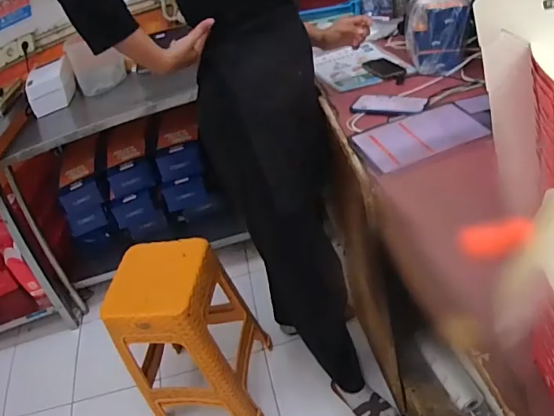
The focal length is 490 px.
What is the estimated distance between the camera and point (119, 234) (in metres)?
2.057

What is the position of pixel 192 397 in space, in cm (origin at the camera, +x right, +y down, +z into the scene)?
(-26.6, 50.5, 127.4)

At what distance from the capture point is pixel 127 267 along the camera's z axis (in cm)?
130.4

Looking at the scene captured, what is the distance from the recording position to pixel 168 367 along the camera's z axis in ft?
5.344

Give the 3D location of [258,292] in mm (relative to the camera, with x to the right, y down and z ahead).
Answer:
(-81, 325, 1895)

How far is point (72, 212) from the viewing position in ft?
6.390

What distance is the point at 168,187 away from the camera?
6.297 ft

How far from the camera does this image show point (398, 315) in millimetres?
1284

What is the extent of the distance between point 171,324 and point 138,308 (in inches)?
4.09

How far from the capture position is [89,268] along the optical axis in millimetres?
2083

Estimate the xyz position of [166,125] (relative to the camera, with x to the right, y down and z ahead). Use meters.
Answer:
(-0.477, -0.333, 1.975)

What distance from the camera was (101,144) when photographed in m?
1.962

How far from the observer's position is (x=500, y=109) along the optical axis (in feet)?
1.561
